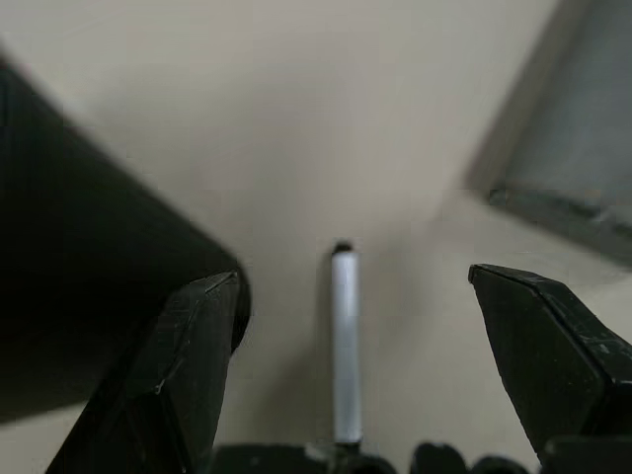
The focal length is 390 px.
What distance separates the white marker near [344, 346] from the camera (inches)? Approx. 6 in
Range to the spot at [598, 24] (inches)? Approx. 6 in
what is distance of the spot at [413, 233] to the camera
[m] Approx. 0.15 m
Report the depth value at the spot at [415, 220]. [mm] Approx. 155 mm
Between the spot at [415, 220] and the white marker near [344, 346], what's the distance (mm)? Approx. 56 mm
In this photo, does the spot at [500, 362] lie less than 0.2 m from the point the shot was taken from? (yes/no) Yes
